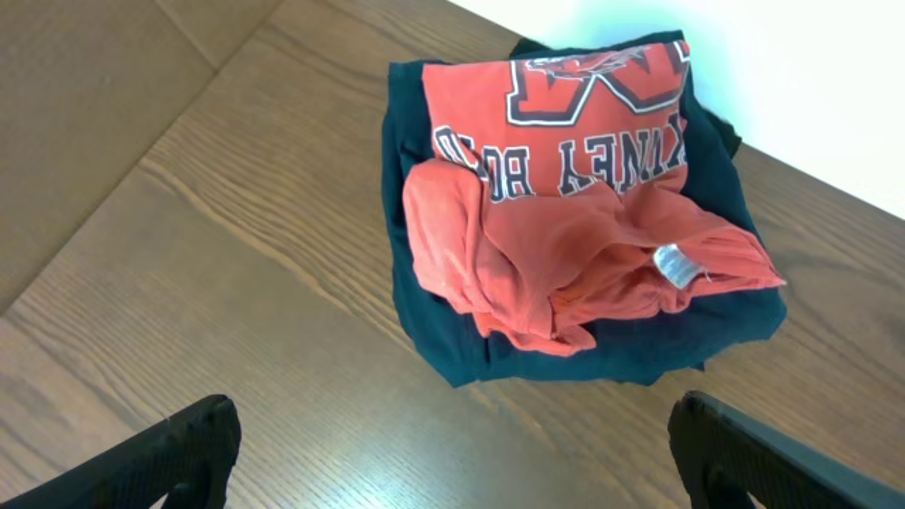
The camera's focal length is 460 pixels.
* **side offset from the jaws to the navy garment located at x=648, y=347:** 136 mm to the right.
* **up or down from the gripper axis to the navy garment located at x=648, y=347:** Down.
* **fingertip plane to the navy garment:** 192 mm.
